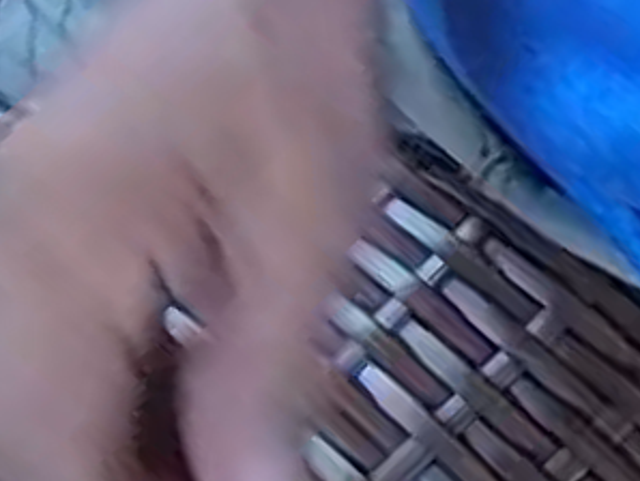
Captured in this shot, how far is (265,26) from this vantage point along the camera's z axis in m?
0.235

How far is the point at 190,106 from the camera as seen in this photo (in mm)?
236

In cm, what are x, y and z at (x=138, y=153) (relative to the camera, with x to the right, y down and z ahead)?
(-2.9, -1.4, 23.4)

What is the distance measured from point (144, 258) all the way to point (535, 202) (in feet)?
0.379

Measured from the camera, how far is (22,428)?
0.232 meters

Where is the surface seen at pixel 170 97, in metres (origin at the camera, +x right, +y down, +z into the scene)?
(-0.024, -0.023, 0.237)

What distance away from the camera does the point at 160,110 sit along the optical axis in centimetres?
23.6

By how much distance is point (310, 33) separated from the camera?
239mm

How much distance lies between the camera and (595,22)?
262 millimetres

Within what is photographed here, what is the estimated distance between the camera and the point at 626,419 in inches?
12.21

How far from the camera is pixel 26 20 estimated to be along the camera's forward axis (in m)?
0.414

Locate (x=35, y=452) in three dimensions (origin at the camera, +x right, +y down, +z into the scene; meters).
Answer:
(-0.044, 0.033, 0.231)

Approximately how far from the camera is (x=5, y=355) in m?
0.234
